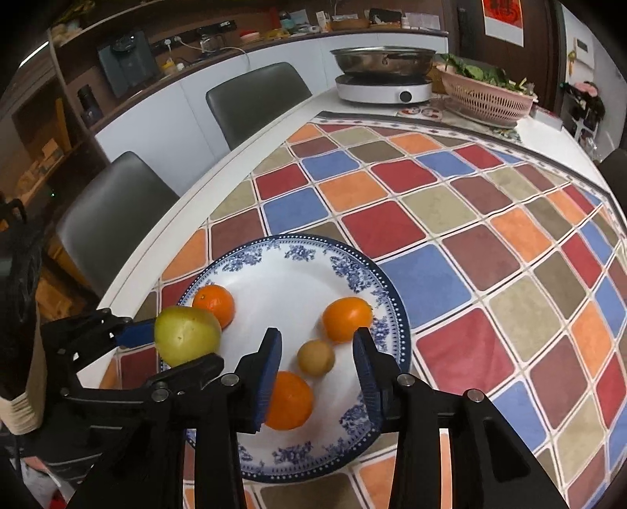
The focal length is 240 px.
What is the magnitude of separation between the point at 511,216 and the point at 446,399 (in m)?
0.258

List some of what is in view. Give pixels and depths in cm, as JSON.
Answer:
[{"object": "blue-and-white plate", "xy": [274, 274], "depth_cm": 22.2}, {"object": "green pear", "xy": [187, 339], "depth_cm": 12.8}, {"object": "small brown fruit", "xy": [316, 357], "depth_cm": 15.2}]

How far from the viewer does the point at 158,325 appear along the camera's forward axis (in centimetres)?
12.9

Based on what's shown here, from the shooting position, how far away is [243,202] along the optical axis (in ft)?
1.017

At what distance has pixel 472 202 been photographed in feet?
0.766

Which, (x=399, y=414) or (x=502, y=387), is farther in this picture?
(x=502, y=387)

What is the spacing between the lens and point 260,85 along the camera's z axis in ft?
1.911

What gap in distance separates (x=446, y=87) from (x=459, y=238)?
419mm

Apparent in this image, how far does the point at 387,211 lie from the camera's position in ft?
0.813

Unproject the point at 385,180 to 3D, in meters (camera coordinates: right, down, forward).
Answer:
(0.086, -0.113, 0.281)

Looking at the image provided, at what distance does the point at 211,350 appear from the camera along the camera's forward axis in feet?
0.454

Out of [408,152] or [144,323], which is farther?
[408,152]

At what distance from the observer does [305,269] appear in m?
0.216

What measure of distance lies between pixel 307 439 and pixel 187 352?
0.097 m

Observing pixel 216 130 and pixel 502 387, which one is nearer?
pixel 502 387

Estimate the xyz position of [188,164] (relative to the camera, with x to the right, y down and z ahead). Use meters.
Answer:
(-0.509, -0.418, 0.794)

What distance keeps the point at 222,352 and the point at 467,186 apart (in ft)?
1.083

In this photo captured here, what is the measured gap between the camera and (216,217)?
30.3 cm
